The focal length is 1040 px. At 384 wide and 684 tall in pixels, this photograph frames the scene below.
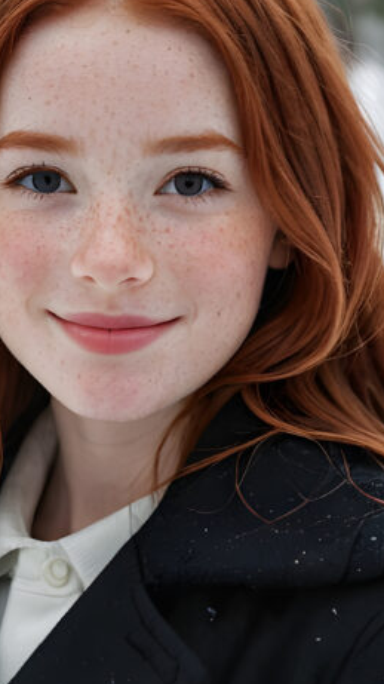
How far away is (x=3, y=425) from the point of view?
184 cm

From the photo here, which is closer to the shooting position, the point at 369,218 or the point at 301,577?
the point at 301,577

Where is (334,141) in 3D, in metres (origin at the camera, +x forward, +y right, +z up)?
(1.51, 0.20, 0.29)

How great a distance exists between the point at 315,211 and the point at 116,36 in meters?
0.37

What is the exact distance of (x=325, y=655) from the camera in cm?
126

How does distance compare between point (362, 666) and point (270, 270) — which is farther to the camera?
point (270, 270)

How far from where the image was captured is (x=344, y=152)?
156cm

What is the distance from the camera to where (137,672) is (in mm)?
1327

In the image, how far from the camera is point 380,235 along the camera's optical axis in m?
1.65

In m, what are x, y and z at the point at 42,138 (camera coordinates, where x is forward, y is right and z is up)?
(1.37, -0.20, 0.27)

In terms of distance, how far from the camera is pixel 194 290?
4.55 feet

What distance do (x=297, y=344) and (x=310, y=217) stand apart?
0.21 m

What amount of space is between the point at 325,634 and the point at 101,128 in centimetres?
69

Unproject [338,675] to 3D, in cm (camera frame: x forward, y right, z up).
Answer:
(125, 17, -40)

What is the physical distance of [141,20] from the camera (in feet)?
4.46

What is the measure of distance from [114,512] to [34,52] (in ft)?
2.31

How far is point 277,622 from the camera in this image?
4.28 feet

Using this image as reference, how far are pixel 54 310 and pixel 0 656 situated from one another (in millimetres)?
576

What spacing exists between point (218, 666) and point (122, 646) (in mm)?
133

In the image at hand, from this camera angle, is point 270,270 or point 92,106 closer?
point 92,106

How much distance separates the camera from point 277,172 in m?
1.42
